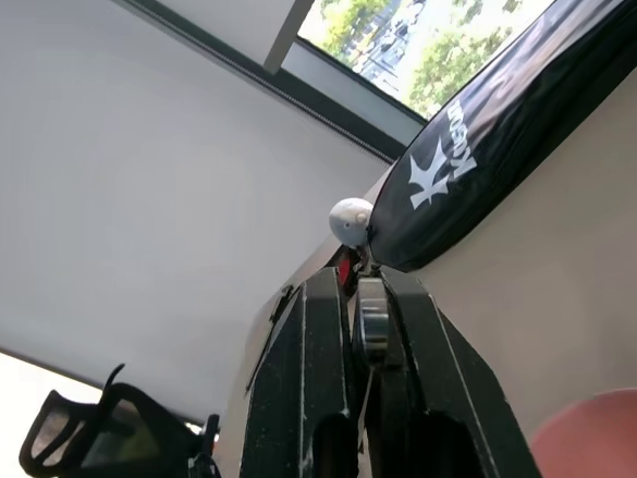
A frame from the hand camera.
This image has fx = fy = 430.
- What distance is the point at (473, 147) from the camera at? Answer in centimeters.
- 35.3 centimeters
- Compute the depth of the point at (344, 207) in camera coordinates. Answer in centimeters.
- 59.6 centimeters
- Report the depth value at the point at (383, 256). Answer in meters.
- 0.471 meters
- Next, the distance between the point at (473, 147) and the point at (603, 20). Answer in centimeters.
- 11.8 centimeters
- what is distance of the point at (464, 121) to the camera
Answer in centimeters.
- 40.1 centimeters
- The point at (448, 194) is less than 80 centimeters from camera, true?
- yes
